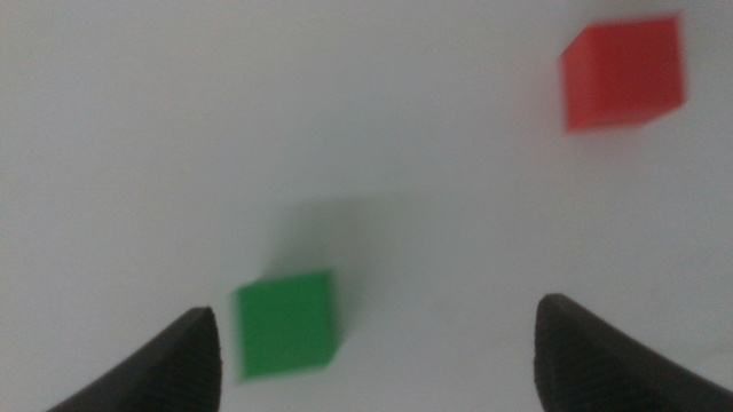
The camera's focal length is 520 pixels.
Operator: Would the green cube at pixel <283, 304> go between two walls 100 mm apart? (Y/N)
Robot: Y
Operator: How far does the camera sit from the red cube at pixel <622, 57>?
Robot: 287 mm
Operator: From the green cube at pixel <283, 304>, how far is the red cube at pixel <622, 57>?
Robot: 231 mm
